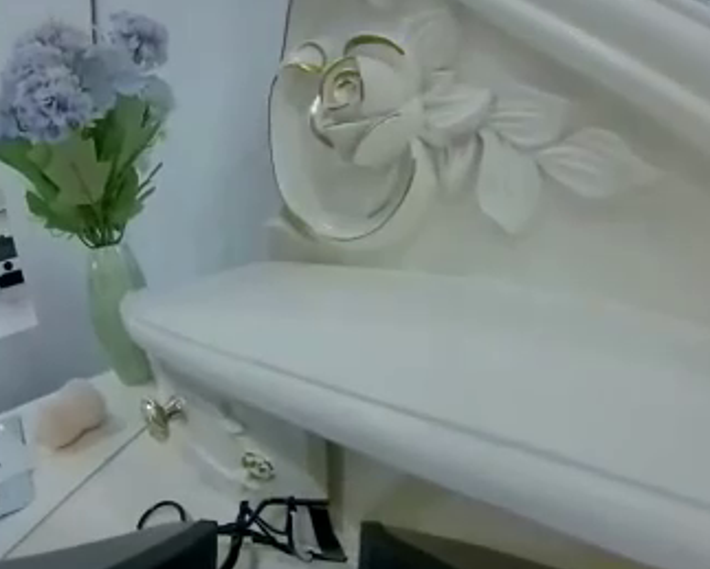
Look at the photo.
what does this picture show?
a white vanity with a carved rose and a curved shelf, next to purple flowers in a green vase, with a black eyelash curler near the gripper.
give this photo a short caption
ornate white vanity with flowers
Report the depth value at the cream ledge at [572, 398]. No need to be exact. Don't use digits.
eight centimetres
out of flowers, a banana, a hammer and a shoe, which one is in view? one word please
flowers
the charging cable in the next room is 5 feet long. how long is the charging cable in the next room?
the charging cable is 5 feet long.
